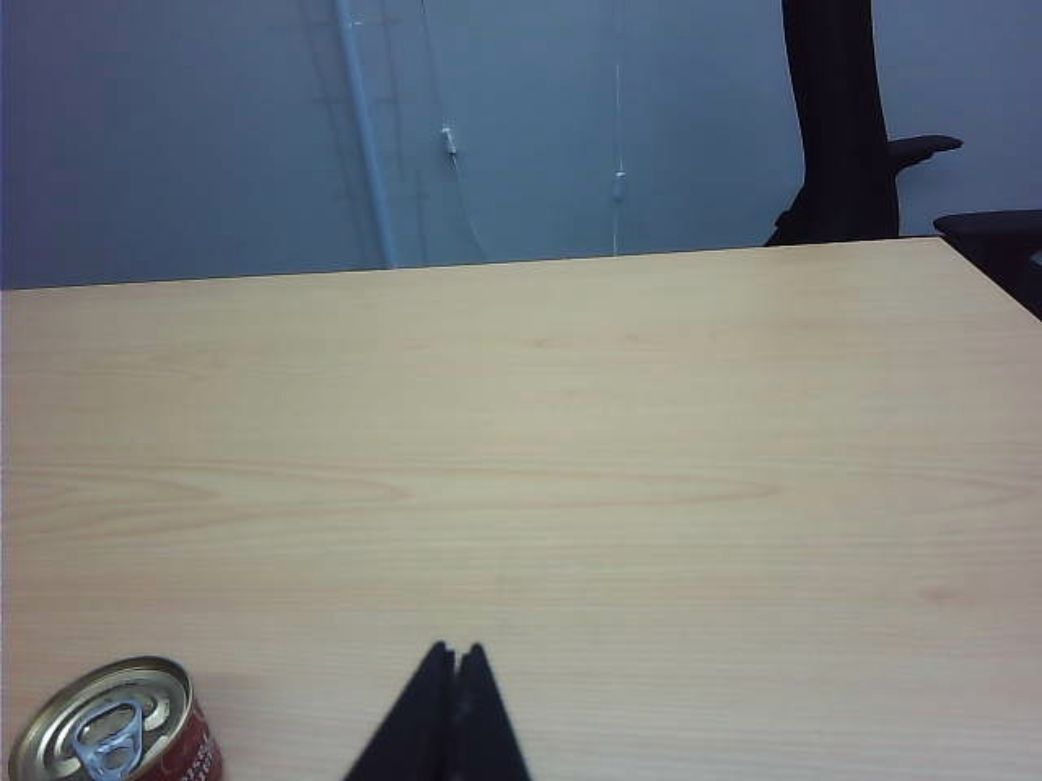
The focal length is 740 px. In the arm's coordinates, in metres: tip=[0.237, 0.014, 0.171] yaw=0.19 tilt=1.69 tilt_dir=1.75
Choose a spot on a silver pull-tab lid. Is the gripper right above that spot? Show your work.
Silver pull-tab lid: at (103, 737)
Spot straight below the gripper: below the image
Error right in the image ≈ -0.139 m
Error up in the image ≈ 0.094 m
Image right, in the arm's axes = (cos(yaw), sin(yaw)) = (cos(0.19), sin(0.19)) = (0.982, 0.189)
Image up, in the arm's axes = (-sin(yaw), cos(yaw)) = (-0.189, 0.982)
Move = error right × image right + error up × image up = -0.139 × (0.982, 0.189) + 0.094 × (-0.189, 0.982) = (-0.154, 0.066) m
New position = tip + move = (0.237, 0.014) + (-0.154, 0.066) = (0.083, 0.080) m
Distance to move = √((-0.154)² + 0.066²) = 0.168 m
Lined up (within 0.02 m)? 0.168 ≥ 0.02, so no
